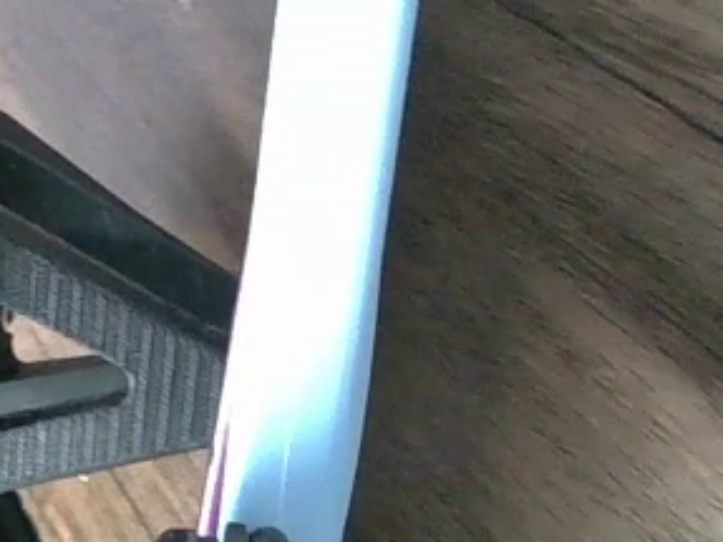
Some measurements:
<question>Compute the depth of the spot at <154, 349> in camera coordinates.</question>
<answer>0.139 m.</answer>
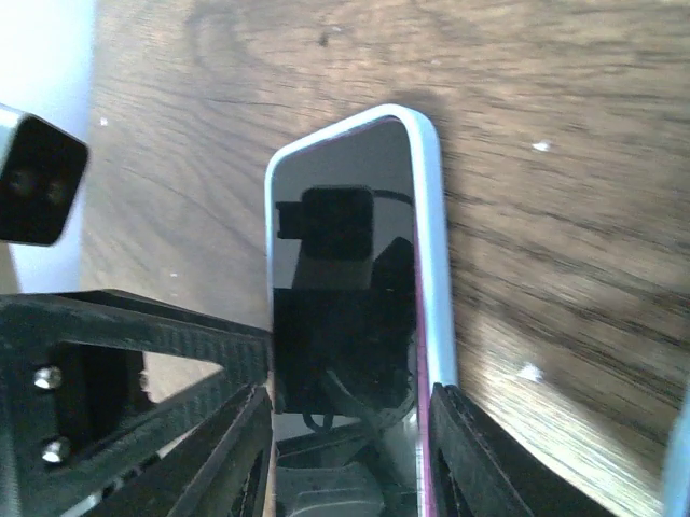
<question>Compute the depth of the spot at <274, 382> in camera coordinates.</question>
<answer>0.167 m.</answer>
